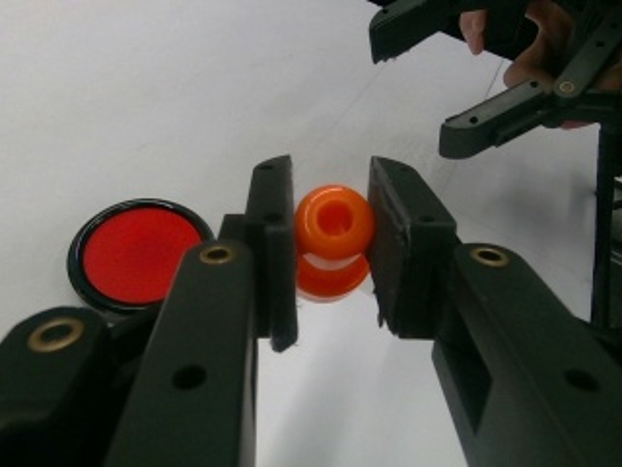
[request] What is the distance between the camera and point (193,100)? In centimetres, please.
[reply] Roughly 29.6 centimetres from the viewpoint.
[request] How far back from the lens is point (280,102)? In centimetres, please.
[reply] Depth: 31.6 centimetres.
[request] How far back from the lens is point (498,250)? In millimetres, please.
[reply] It's roughly 81 millimetres from the lens.
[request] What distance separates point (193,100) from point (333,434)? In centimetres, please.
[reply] Around 23.4 centimetres.
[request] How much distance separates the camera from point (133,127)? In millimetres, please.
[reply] Its depth is about 266 millimetres.
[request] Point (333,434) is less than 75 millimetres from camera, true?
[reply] no
